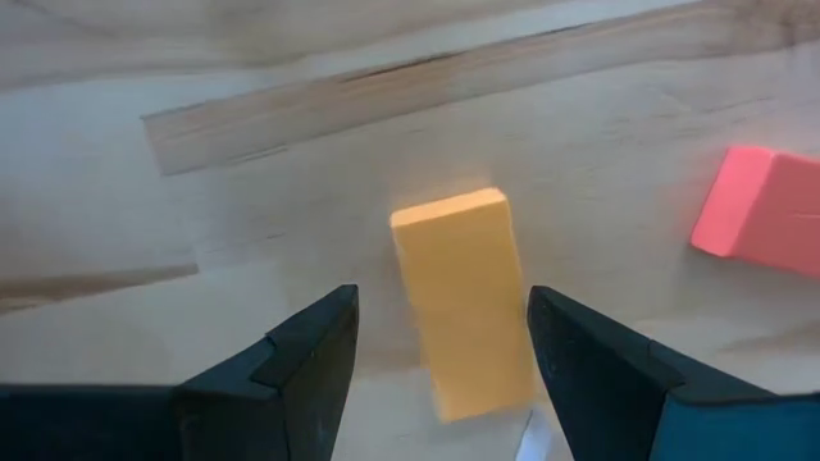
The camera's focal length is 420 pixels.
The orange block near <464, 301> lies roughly 0.2 inches from the fingertips.
